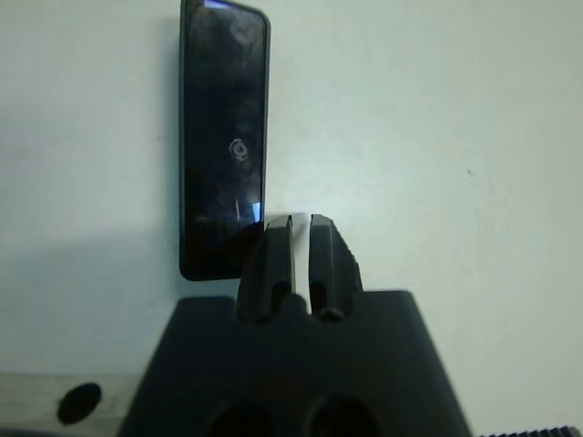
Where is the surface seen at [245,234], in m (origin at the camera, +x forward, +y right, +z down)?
(0.103, -0.021, 0.000)

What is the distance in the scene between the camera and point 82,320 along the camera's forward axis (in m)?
0.093

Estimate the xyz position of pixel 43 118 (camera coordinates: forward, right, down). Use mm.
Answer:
(81, -80, -36)

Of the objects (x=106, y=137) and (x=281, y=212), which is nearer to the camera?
(x=106, y=137)

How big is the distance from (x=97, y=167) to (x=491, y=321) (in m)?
0.235

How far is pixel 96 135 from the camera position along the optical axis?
0.088m

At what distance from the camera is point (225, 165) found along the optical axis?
9.6 centimetres

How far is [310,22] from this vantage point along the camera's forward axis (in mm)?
110

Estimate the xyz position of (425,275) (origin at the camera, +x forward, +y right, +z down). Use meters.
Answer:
(0.155, 0.071, 0.024)

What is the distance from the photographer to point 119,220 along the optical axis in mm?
94

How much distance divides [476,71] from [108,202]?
0.630 ft

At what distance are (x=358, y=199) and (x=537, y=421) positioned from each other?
0.286 metres

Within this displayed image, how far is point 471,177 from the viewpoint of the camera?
15.9cm

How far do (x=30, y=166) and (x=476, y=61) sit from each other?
20.9cm

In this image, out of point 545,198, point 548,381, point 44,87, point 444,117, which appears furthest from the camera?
point 548,381

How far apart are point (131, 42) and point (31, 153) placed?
0.048 m

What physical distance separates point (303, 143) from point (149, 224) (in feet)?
0.225

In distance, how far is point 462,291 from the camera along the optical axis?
0.169 metres

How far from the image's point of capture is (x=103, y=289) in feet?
0.309

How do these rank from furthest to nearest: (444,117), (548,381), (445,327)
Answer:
(548,381)
(445,327)
(444,117)

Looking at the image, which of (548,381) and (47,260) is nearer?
(47,260)

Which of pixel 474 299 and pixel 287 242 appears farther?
pixel 474 299

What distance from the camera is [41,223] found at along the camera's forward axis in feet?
0.279
